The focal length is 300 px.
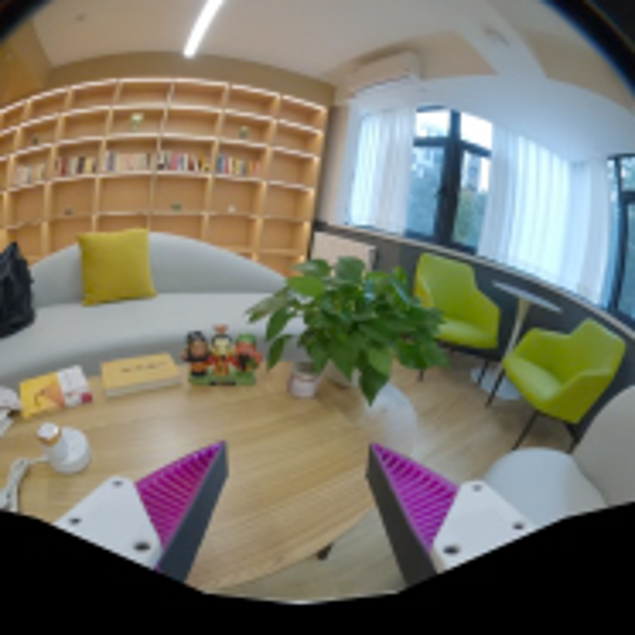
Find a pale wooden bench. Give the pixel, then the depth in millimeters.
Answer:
(261, 448), 519 millimeters

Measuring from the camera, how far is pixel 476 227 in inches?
103.63

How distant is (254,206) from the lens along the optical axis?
302.8 centimetres

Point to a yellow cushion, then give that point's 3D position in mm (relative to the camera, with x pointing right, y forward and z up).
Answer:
(117, 267), at (-963, 1203, 256)

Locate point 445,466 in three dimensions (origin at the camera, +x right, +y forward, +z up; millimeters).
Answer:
(603, 1163, -672)

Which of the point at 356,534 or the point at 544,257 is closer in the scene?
the point at 356,534

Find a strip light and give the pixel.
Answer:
[206,15]

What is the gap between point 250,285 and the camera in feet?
5.623

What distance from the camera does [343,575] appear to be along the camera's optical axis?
628mm

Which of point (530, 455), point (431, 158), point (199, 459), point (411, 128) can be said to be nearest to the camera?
point (199, 459)

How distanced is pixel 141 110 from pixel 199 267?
76.56 inches

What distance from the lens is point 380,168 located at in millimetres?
2823

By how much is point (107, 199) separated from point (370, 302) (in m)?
2.782

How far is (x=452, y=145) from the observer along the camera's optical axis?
251.5 centimetres

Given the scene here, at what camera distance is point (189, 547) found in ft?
0.244

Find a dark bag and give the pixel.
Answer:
(5, 295)

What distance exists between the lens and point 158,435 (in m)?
0.484

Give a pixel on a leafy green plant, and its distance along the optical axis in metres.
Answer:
[343, 315], 0.631 metres

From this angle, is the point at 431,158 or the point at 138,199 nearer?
the point at 138,199

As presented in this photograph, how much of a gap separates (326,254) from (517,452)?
2.818 m

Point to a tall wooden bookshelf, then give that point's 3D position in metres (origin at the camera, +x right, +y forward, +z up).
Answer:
(158,158), at (-1.467, 2.233, 1.534)

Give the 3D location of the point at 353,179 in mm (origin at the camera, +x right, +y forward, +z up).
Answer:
(428, 3176, 1598)

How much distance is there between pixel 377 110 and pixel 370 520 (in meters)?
3.501
